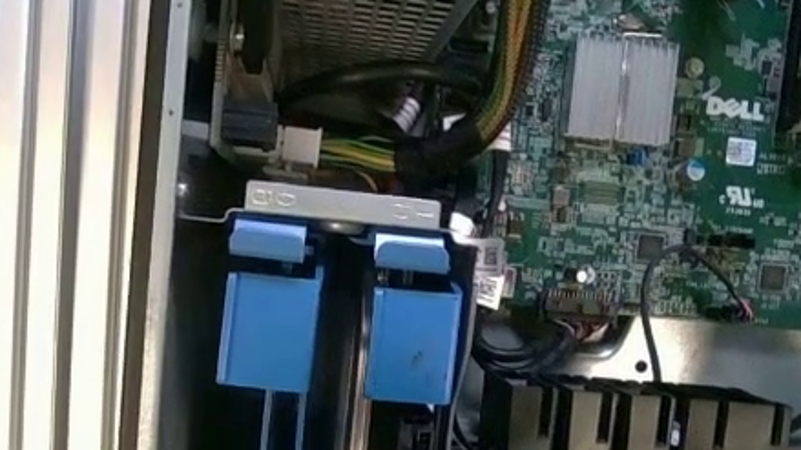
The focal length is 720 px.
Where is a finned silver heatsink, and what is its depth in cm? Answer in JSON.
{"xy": [621, 90], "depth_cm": 29.7}
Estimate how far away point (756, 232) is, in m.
0.315
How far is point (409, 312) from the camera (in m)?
0.167
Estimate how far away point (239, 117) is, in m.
0.175
